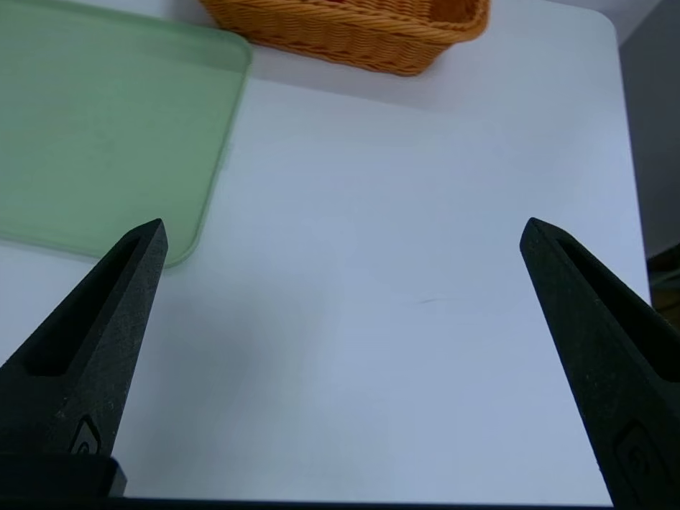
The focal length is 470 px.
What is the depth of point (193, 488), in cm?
32.7
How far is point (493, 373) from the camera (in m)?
0.375
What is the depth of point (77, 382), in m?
0.072
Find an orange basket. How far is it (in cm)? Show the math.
Pixel: (342, 28)
Edge pixels: (238, 34), (481, 34)
Apparent size = 481 - 238 = 243 px
Physical size ~ 23.6 cm
Distance = focal length * physical size / apparent size = 470 * 23.6 / 243 = 45.6 cm
